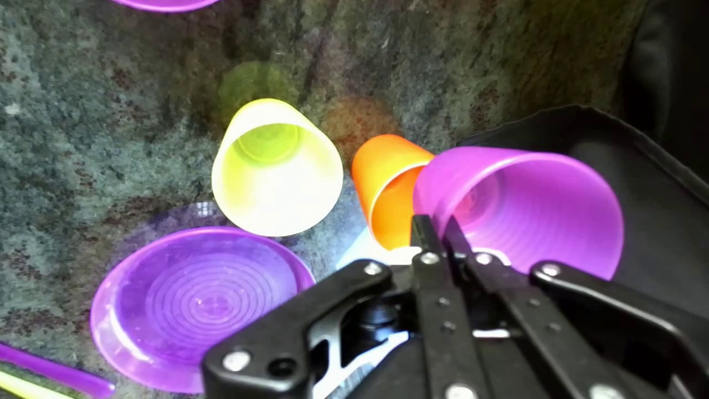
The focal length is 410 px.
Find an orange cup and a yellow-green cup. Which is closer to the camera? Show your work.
Orange cup: pixel (390, 161), depth ≈ 27.8 cm
Yellow-green cup: pixel (277, 168), depth ≈ 32.2 cm
Comparison: 27.8 < 32.2
Closer to the camera: orange cup
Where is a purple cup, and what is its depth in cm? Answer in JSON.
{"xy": [533, 205], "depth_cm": 20.0}
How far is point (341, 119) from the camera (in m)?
0.323
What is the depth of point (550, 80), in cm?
36.1
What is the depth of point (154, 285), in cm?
34.3
